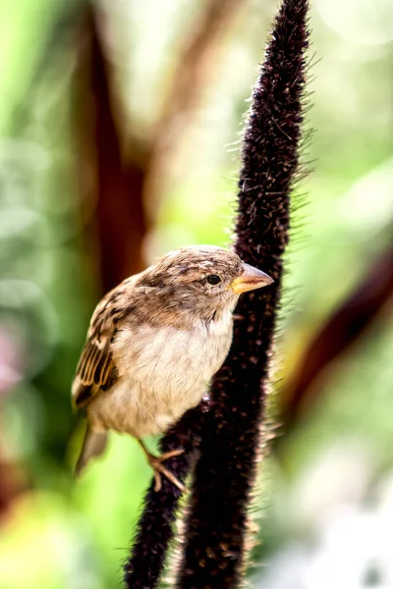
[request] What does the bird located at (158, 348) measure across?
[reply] approx. 4.9 cm
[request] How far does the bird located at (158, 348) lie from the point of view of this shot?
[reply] approx. 42.1 cm
